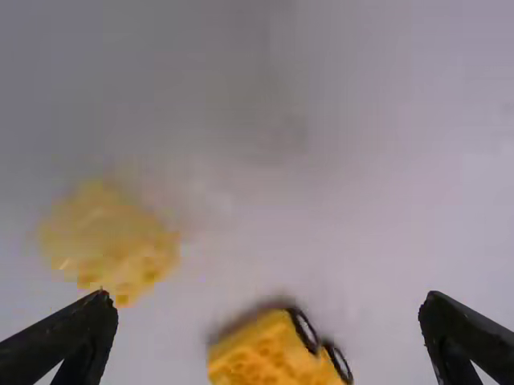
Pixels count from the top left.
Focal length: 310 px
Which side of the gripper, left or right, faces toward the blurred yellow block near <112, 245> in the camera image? Left
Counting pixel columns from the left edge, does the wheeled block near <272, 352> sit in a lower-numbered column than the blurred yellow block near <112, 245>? No
